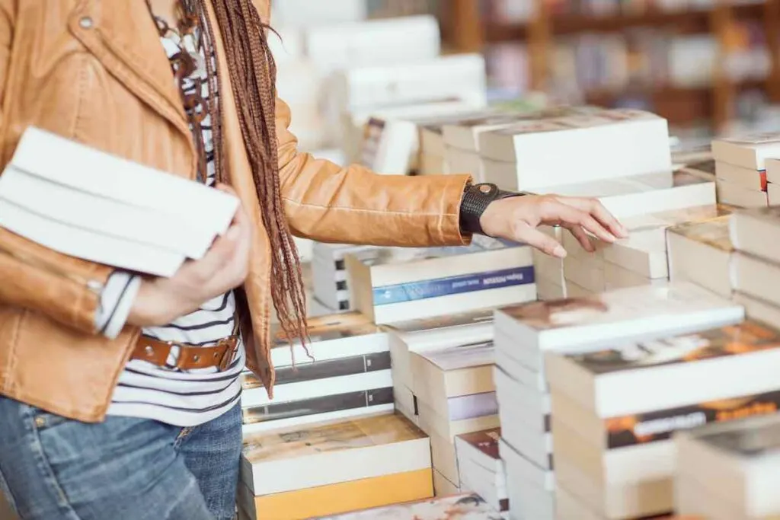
The black wristband located at (479,204) — depth (meters)? Tell me briefly.
1.91 metres from the camera.
Depth to the spot at (71,447), please. In meters, please. Tell me briefly.
Somewhere near 1.68 metres.
How long would a straight line from the black wristband located at (479,204) to the striped shirt located at (190,330) be (meters)? Answer in a sentence.
I'd say 0.36 metres.
Between the spot at (665,375) and the book cover with photo located at (615,307), how far is it (meters)? Tell me briefly.
roughly 0.16 metres
depth from camera for the striped shirt located at (190,330)
In meters, please. Tell me briefly.
Roughly 1.75 metres.
